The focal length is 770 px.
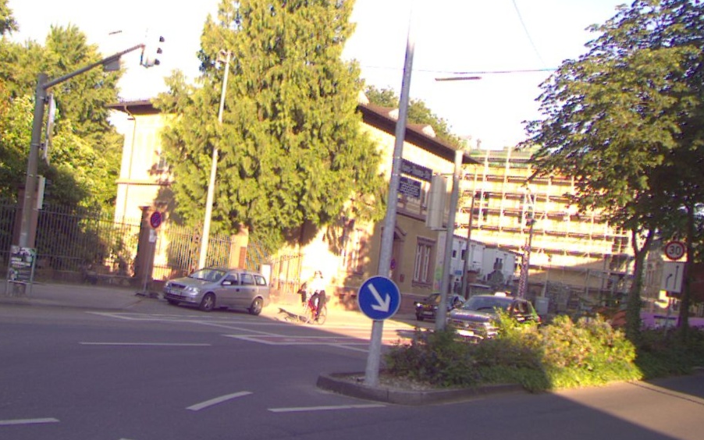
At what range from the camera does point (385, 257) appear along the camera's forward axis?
46652mm

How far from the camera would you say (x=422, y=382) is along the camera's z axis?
11.7 metres

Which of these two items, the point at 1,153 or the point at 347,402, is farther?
the point at 1,153

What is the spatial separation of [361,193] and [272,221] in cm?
420

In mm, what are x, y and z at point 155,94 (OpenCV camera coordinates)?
(-9346, -5746, 35867)

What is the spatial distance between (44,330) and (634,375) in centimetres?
1313

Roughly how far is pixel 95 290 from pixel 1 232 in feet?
12.2

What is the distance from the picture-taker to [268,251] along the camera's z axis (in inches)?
1424

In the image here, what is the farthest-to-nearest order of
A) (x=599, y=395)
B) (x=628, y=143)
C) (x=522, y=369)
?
(x=628, y=143)
(x=599, y=395)
(x=522, y=369)

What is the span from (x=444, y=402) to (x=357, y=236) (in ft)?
106

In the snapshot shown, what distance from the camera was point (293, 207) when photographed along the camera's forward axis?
3492 centimetres

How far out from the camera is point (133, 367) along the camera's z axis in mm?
9992

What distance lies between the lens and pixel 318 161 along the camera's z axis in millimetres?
34124

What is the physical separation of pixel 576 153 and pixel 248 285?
458 inches

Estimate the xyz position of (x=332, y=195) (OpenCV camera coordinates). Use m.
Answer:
(-0.92, -1.03, 34.02)

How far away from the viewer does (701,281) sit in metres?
29.4

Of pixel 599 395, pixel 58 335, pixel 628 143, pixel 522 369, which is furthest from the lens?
pixel 628 143

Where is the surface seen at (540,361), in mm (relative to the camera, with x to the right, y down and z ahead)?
(3307, 2463, 14387)

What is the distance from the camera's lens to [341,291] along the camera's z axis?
134 ft

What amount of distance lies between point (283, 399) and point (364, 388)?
137 centimetres

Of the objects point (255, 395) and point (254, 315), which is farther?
point (254, 315)

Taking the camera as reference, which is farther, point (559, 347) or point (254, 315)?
point (254, 315)

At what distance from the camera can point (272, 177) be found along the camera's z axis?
33.4 meters
